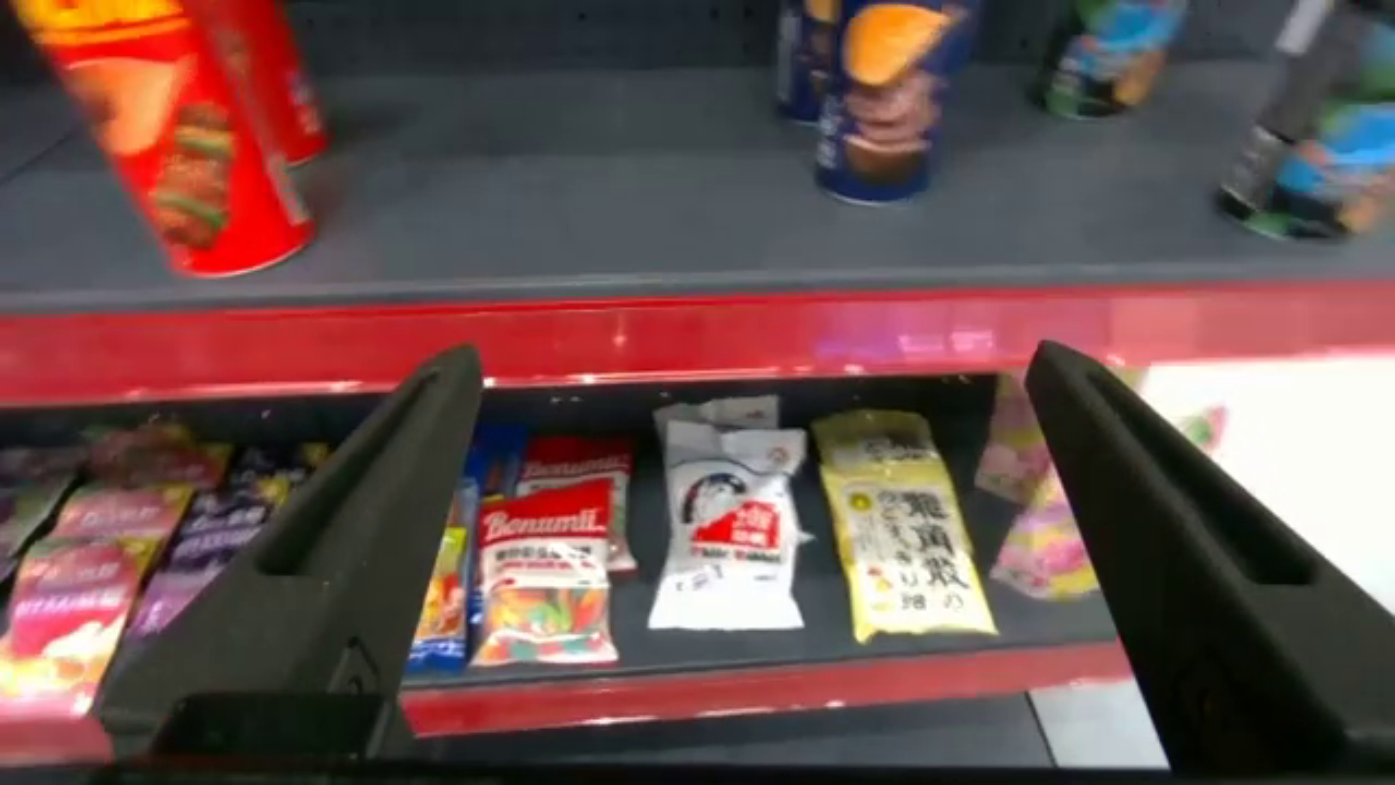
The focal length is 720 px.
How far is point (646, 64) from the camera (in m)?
0.536
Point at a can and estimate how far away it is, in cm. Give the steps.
Position in the image: (138, 64)
Edge pixels: (107, 155), (231, 79)
Apparent size = √((231 − 107)² + (155 − 79)²) = 145 px
Physical size ≈ 6.0 cm
Depth = focal length × physical size / apparent size = 720 × 6.0 / 145 = 29.8 cm
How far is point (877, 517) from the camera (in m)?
0.716
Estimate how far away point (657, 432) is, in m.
0.811
